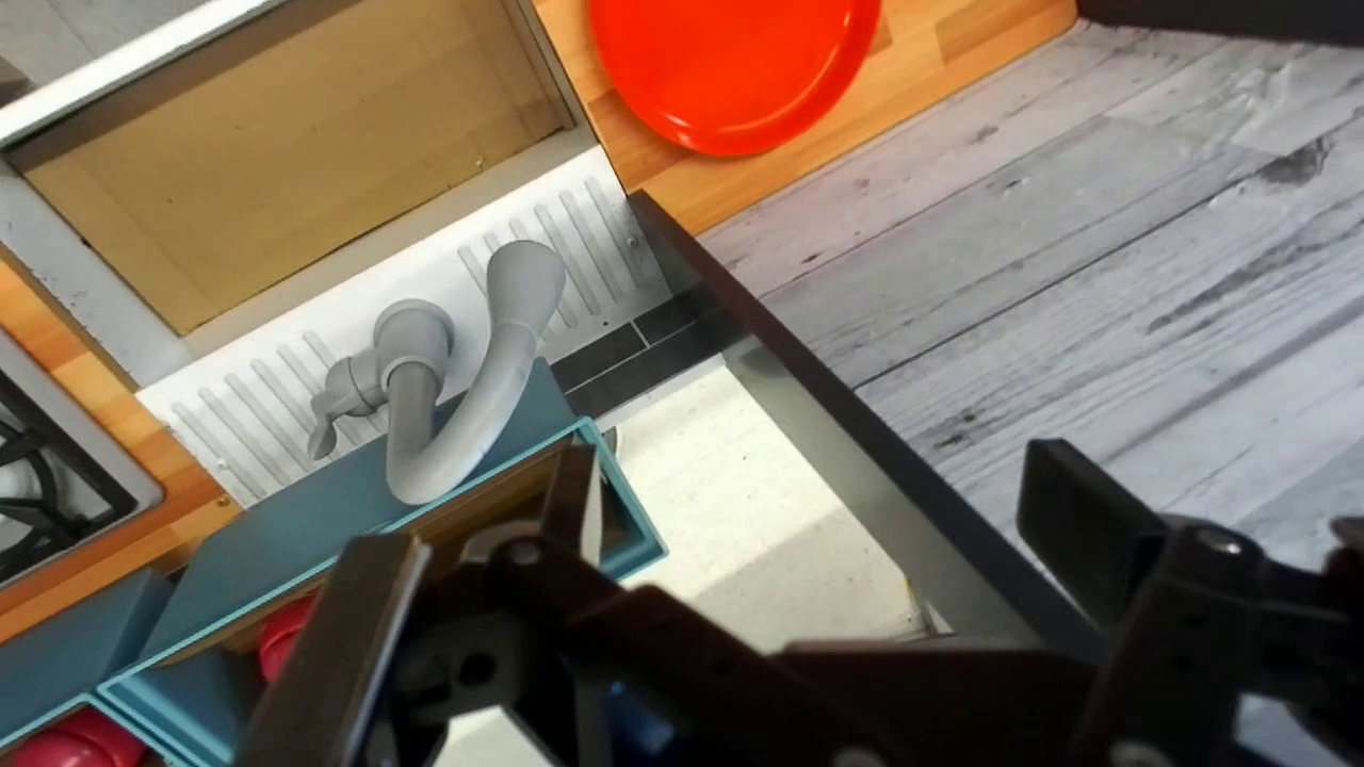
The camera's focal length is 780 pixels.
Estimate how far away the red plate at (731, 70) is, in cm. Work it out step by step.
Actual span ≈ 14.7 cm
Edges: (611, 78), (853, 78)
Span in pixels = 853 - 611 = 242 px
Distance = focal length * actual span / span in pixels = 780 * 14.7 / 242 = 47.4 cm
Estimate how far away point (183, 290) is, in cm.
54.5
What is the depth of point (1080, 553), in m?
0.14
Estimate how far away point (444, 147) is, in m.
0.55
